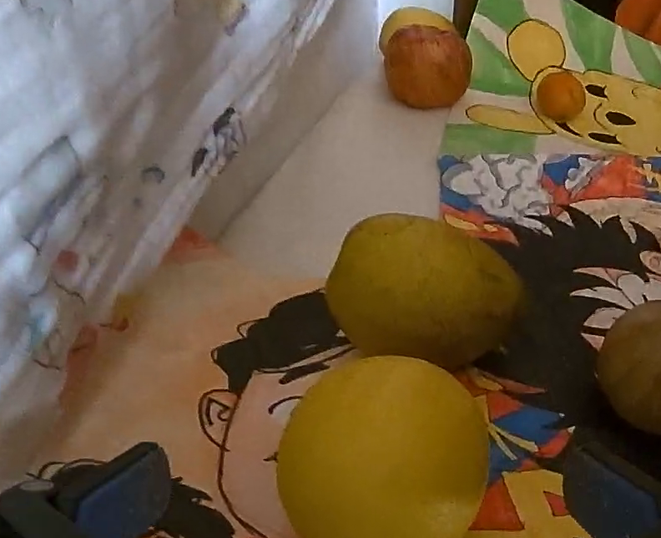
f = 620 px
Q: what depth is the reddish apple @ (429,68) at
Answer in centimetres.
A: 41.5
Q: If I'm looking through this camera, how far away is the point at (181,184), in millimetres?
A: 214
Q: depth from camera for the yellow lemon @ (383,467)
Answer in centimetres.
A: 13.9
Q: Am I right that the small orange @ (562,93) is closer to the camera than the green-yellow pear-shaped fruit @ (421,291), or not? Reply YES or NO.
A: NO
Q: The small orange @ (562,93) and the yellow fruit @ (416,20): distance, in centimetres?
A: 12.8
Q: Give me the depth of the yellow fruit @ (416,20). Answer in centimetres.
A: 45.8
